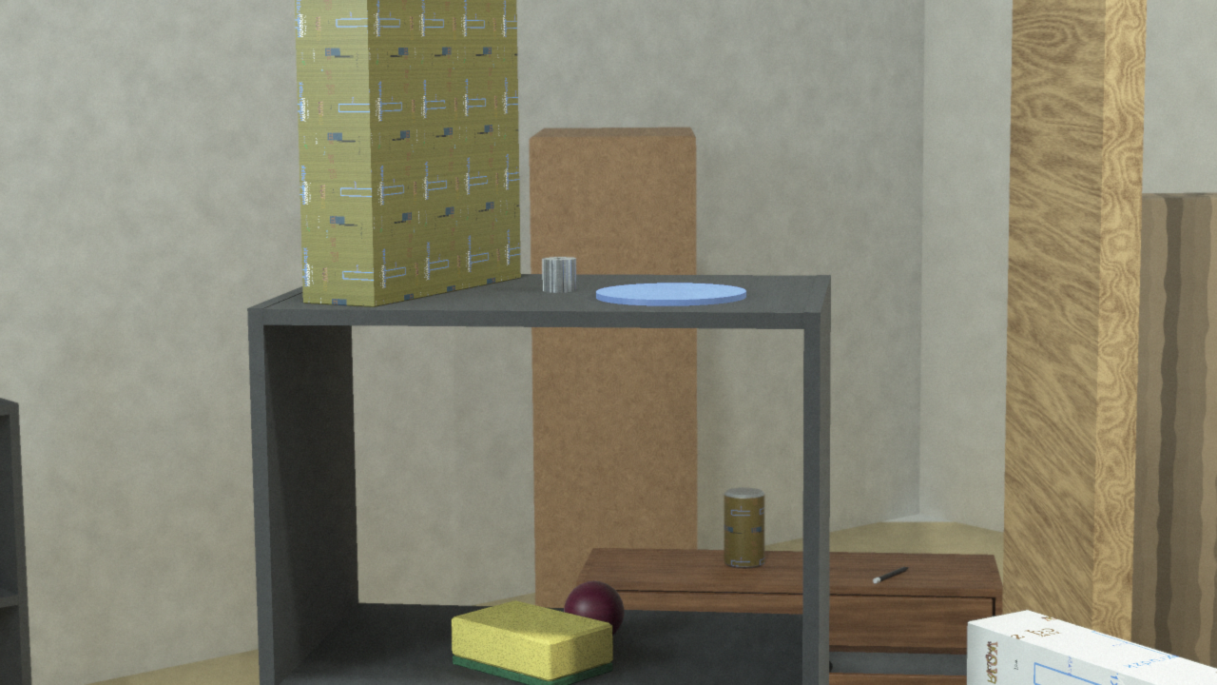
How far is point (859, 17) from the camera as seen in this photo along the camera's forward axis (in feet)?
18.754

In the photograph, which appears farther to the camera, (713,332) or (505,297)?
(713,332)

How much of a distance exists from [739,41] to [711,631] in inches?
159.41

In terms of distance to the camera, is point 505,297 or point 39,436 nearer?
point 505,297

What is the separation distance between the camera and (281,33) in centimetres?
462.7

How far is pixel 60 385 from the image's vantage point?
4387 mm

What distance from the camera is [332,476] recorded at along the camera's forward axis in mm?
1544

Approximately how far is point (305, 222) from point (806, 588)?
401 millimetres

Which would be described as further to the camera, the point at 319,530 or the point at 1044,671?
the point at 319,530

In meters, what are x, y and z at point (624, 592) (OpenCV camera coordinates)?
(0.025, 0.395, 3.367)

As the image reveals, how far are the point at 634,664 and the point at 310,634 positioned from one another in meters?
0.230

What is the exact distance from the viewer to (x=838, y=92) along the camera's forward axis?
224.14 inches

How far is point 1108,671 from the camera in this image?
1.320 m

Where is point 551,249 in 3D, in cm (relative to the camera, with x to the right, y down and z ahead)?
(-11.3, -18.5, 424.9)

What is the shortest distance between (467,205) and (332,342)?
0.157m

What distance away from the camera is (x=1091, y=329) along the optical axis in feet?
7.626

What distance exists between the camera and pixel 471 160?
147.1 centimetres
